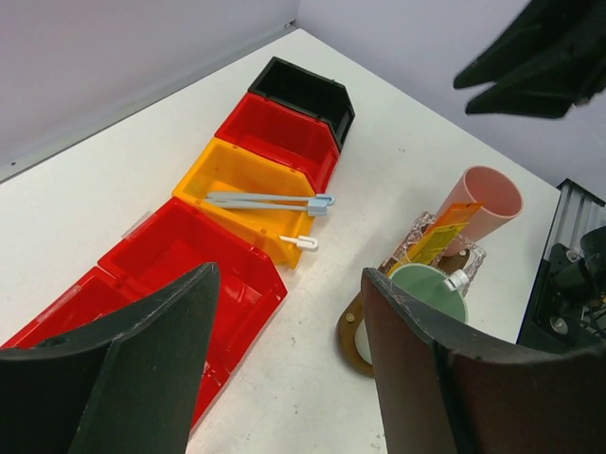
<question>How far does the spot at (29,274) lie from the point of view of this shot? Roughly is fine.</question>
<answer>roughly 44 cm</answer>
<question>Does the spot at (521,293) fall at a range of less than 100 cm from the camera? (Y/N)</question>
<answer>Y</answer>
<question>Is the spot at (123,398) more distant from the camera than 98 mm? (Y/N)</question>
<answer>N</answer>
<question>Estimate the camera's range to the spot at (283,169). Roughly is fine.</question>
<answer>roughly 52 cm</answer>
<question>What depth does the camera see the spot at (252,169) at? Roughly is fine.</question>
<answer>roughly 54 cm</answer>
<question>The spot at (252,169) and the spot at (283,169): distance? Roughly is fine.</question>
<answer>roughly 5 cm</answer>
